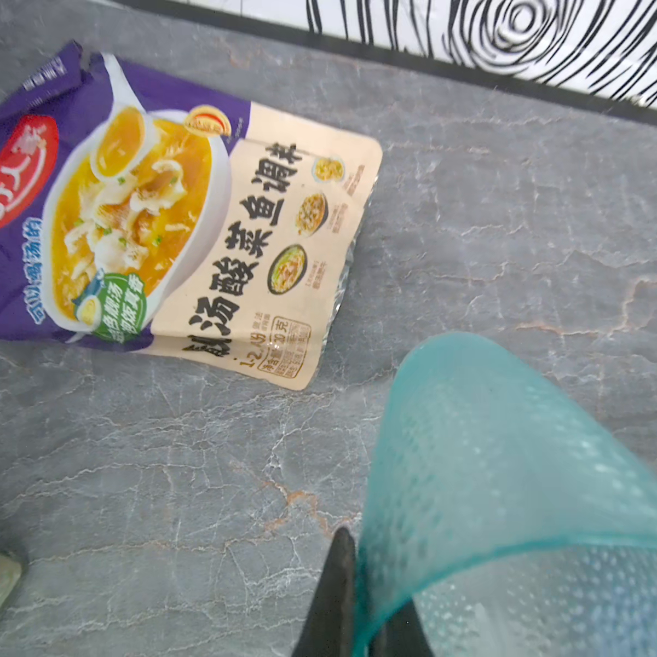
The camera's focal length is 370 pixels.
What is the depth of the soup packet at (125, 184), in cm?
21.6
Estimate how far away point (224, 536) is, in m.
0.192
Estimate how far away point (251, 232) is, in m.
0.207
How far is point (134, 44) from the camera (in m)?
0.250
